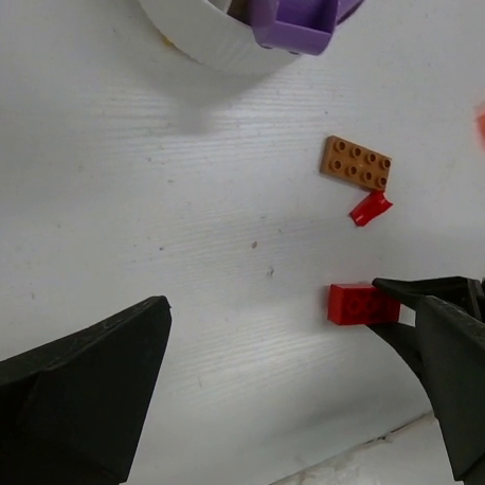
Should you shift left or right to be lined up with the red lego brick @ column 356, row 304?
1) left 2) right
2

For this image, determine the depth of the purple lego @ column 292, row 25.
1) 11.2 centimetres 2) 33.0 centimetres 3) 19.2 centimetres
3

Along the approach direction, how far is the red lego brick @ column 356, row 304 past the fingertips?
1) 19.9 centimetres 2) 11.0 centimetres
2

